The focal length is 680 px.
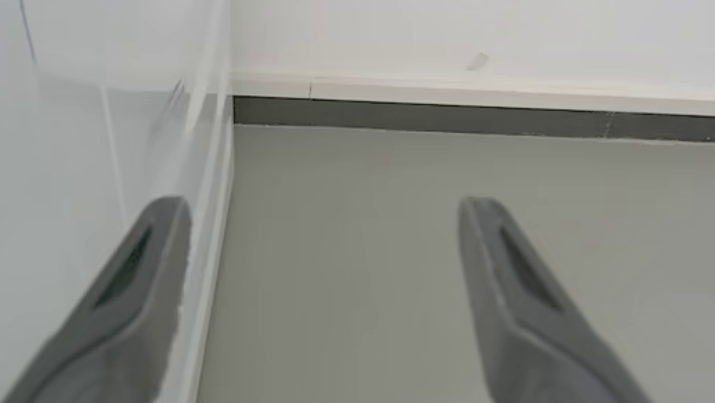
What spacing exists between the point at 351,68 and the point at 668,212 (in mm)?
425

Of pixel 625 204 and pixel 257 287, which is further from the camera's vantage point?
pixel 625 204

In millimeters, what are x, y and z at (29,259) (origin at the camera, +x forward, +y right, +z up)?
(239, -118, -21)

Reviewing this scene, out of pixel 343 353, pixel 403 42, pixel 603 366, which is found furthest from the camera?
pixel 403 42

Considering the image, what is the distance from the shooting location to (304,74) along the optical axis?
87.6 cm

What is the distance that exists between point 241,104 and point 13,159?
2.306 feet

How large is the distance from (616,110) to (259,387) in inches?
23.36

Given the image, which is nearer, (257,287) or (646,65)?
(257,287)

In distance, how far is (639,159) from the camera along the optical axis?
927 mm

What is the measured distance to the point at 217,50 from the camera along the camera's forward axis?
65.1 cm

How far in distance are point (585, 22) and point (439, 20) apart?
0.587 ft

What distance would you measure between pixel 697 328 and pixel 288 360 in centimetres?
41.1

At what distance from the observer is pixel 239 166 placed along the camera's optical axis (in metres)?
0.857

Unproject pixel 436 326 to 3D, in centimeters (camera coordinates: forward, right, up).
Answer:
(68.4, 7.6, -12.2)

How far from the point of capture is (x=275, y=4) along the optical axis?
0.820 m

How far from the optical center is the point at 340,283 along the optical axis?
71.9cm

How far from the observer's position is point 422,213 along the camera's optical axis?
80.8 centimetres

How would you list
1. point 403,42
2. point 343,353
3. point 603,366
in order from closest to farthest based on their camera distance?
point 603,366 < point 343,353 < point 403,42

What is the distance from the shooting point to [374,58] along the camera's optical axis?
0.866 metres

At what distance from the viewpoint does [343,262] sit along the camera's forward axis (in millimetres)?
742

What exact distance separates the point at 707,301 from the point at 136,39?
66.1 centimetres

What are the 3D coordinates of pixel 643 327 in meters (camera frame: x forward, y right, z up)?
(0.705, 0.285, -0.125)
